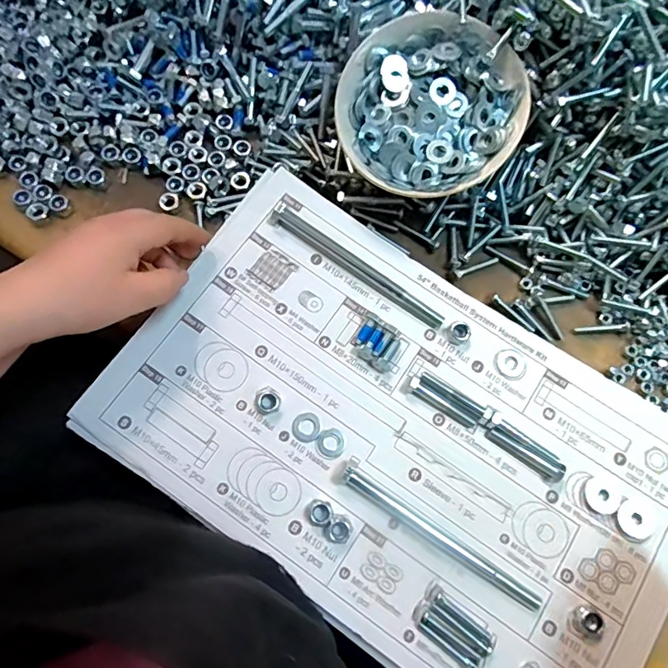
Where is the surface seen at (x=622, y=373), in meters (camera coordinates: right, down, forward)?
(0.224, 0.031, 0.369)

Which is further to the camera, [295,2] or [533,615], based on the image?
[295,2]

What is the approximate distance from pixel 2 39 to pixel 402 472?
482mm

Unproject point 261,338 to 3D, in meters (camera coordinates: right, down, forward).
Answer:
(-0.053, 0.003, 0.345)

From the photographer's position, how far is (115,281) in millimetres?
273

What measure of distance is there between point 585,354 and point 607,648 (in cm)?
19.9

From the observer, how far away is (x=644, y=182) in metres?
0.355

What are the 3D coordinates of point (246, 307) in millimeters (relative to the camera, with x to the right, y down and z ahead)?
(-65, -20, 349)

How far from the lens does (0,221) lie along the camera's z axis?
38.2cm

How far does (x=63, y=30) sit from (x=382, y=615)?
21.02 inches

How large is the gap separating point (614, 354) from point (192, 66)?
0.427 metres

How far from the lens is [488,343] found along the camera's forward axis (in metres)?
0.354

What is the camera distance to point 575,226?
15.13 inches

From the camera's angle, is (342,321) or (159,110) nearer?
(342,321)

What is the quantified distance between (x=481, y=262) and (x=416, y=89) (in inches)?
5.64

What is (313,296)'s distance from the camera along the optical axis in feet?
1.168

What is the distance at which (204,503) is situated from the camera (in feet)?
1.041

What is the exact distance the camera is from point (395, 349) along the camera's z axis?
34.5 cm

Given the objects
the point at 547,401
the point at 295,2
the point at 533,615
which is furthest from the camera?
the point at 295,2

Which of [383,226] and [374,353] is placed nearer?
[374,353]

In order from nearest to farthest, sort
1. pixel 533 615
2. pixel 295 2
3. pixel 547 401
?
1. pixel 533 615
2. pixel 547 401
3. pixel 295 2

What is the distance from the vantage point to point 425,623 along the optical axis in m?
0.303

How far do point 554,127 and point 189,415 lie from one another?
1.130 ft
